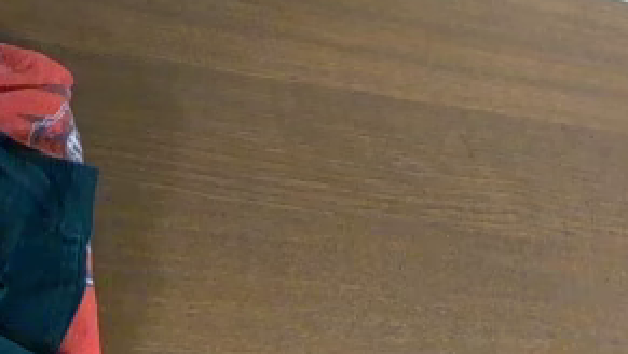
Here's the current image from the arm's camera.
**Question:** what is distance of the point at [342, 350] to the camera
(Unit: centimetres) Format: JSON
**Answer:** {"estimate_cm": 48.5}

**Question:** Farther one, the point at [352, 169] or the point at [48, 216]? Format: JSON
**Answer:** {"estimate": "point at [352, 169]"}

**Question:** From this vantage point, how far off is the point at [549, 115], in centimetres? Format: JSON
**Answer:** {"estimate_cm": 61.5}

